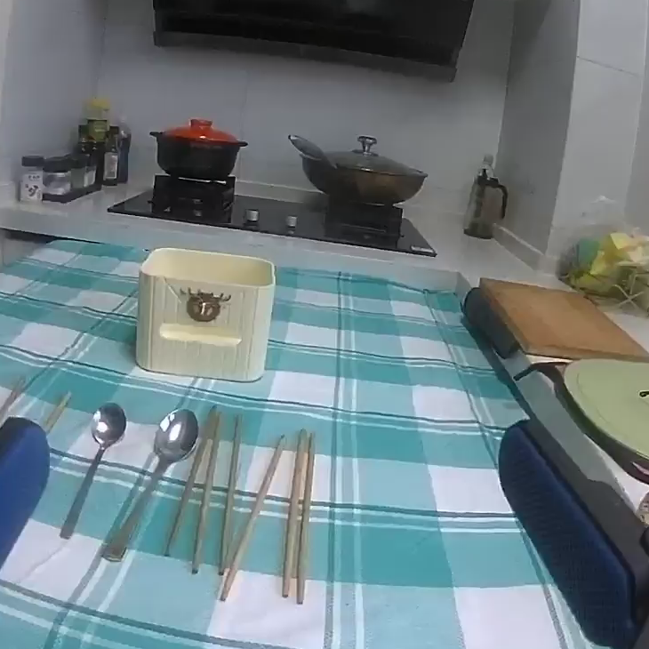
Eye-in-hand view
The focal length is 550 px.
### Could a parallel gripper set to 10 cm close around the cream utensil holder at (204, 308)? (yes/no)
no

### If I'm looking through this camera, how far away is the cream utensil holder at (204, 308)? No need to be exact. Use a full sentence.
The cream utensil holder at (204, 308) appears at a camera distance of 62 cm.

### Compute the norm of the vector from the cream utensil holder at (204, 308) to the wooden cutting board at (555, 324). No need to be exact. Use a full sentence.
The estimated distance from the wooden cutting board at (555, 324) to the cream utensil holder at (204, 308) is 51 cm.

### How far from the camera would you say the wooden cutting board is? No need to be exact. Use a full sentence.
The distance between the lens and the wooden cutting board is 73 cm.

